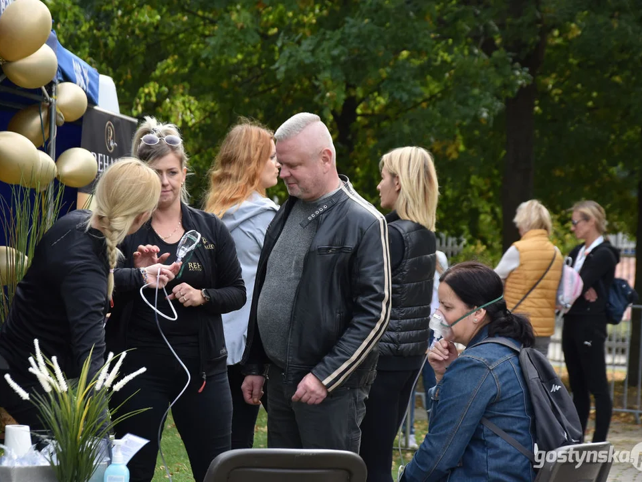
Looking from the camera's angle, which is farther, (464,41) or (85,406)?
(464,41)

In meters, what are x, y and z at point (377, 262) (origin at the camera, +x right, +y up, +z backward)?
(0.21, -0.08, -6.70)

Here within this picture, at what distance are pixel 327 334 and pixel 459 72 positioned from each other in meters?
13.6

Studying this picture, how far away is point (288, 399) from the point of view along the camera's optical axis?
274 inches

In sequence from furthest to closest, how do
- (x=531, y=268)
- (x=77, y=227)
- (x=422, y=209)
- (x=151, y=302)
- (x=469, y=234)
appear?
(x=469, y=234) → (x=531, y=268) → (x=422, y=209) → (x=151, y=302) → (x=77, y=227)

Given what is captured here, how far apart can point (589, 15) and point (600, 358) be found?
717 centimetres

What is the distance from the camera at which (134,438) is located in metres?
5.27

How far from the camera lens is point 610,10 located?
2063cm

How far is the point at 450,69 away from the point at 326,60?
2.42 meters

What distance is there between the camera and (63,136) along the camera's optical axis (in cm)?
1454

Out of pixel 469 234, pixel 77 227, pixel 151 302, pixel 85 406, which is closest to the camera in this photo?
pixel 85 406

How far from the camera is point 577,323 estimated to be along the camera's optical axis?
14657mm

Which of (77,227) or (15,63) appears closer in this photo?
(77,227)

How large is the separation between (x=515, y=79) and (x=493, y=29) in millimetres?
1329

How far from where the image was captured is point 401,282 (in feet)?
29.3

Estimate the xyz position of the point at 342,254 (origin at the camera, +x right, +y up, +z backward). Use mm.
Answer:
(80, -52, -6725)

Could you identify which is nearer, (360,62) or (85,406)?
(85,406)

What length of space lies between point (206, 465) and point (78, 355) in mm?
1786

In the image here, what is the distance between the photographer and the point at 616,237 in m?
38.8

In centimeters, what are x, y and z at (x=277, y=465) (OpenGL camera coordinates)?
(-11, -58, -462)

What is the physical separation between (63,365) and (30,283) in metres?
0.30

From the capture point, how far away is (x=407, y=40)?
19.5 metres

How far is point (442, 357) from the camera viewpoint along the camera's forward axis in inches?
260
